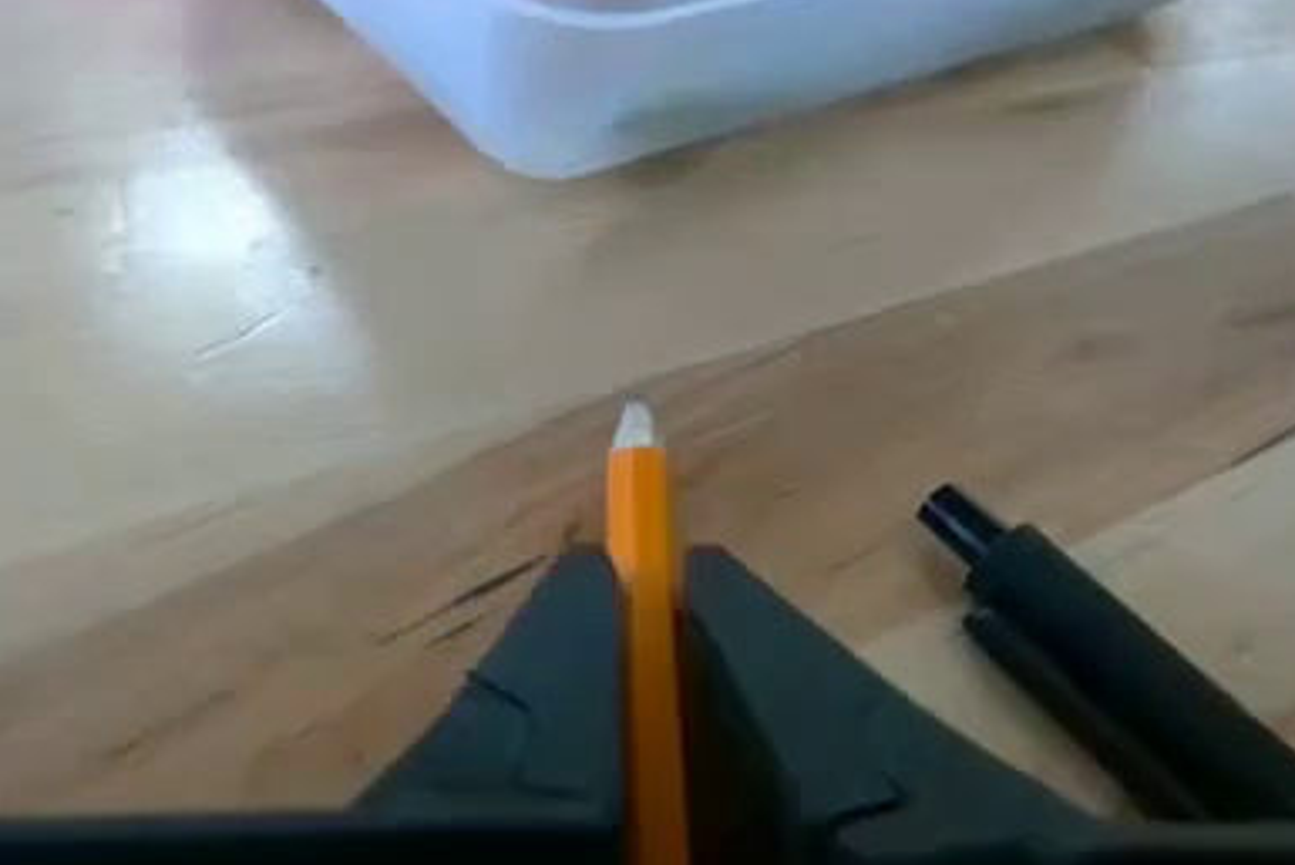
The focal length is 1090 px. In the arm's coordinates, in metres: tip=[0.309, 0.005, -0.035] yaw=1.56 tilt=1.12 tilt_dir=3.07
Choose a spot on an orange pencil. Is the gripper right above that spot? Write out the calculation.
Orange pencil: pixel (644, 540)
Spot straight below the gripper: (597, 810)
Gap right in the picture: about -0.005 m (measured in the arm's xy plane; from this camera angle, the point appears right of the landing spot)
Gap up in the picture: about -0.001 m
Picture right, in the arm's axes = (cos(yaw), sin(yaw)) = (cos(1.56), sin(1.56)) = (0.011, 1.000)
Picture up, in the arm's axes = (-sin(yaw), cos(yaw)) = (-1.000, 0.011)
Move = gap right * picture right + gap up * picture up = -0.005 * (0.011, 1.000) + (-0.001) * (-1.000, 0.011) = (0.001, -0.005) m
Target = tip + move = (0.309, 0.005) + (0.001, -0.005) = (0.310, 0.000) m
Length of the move = sqrt(0.001^2 + (-0.005)^2) = 0.005 m
Lined up (within 0.02 m)? 0.005 < 0.02, so yes
